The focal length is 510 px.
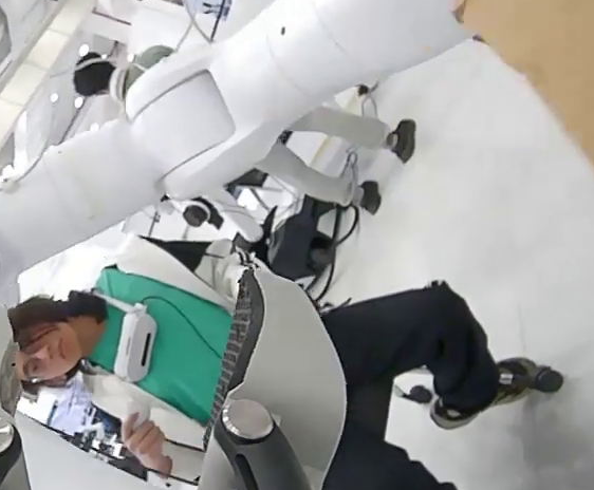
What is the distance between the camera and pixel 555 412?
51.47 inches

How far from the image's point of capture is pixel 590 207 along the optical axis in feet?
4.83

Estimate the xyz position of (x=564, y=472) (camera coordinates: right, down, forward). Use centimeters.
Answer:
(55.0, 48.1, 121.0)

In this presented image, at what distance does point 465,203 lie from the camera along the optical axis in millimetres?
2046

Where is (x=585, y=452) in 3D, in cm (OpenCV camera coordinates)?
(57.4, 42.7, 119.0)

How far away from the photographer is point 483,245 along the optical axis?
184.6cm

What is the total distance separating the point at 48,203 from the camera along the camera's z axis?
409mm

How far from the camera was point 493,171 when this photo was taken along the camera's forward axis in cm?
196.6

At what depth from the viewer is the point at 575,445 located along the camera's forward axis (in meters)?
1.22

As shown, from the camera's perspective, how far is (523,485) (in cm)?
129.1

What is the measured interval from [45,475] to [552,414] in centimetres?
127.6

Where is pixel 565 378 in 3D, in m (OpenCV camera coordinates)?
(0.585, 0.307, 1.326)

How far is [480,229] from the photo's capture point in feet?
6.24
